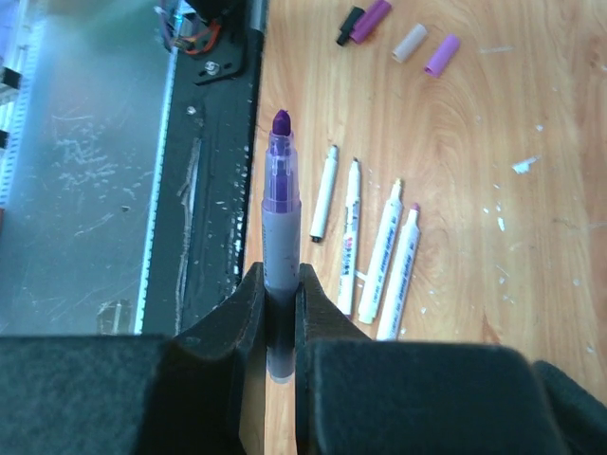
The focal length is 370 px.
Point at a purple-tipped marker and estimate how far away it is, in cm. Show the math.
Pixel: (281, 204)
Edge pixels: (263, 245), (299, 245)
Size in pixels = 299 - 263 = 36 px
Actual size ≈ 1.0 cm
Distance = focal length · actual size / size in pixels = 370 · 1.0 / 36 = 10.3 cm
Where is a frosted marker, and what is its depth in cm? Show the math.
Pixel: (384, 242)
Edge pixels: (364, 323), (399, 180)
Size in pixels = √((399 - 364)² + (323 - 180)²) = 147 px
Actual size ≈ 11.1 cm
Distance = focal length · actual size / size in pixels = 370 · 11.1 / 147 = 27.9 cm
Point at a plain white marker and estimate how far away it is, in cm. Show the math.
Pixel: (327, 182)
Edge pixels: (315, 242), (335, 146)
Size in pixels = √((335 - 315)² + (242 - 146)²) = 98 px
Actual size ≈ 8.4 cm
Distance = focal length · actual size / size in pixels = 370 · 8.4 / 98 = 31.7 cm
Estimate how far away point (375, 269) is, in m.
0.27
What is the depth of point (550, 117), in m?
0.25
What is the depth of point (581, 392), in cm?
20.3
